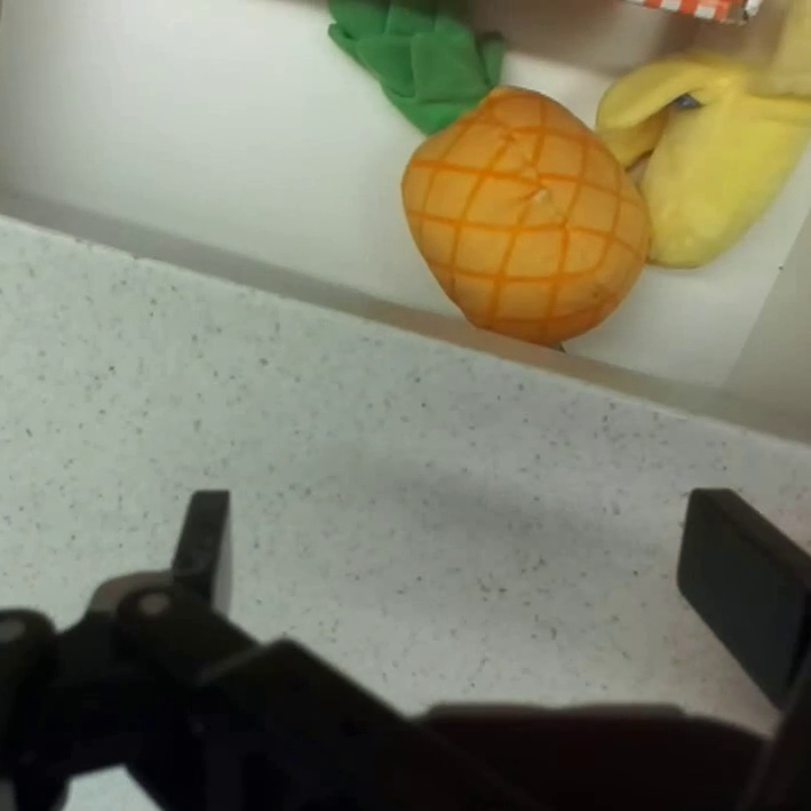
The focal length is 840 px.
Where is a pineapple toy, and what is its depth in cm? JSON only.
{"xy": [525, 207], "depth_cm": 29.9}
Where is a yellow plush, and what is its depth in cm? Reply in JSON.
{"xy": [708, 112], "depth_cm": 30.4}
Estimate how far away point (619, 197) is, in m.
0.307
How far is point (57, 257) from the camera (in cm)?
24.7
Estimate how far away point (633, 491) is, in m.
0.245
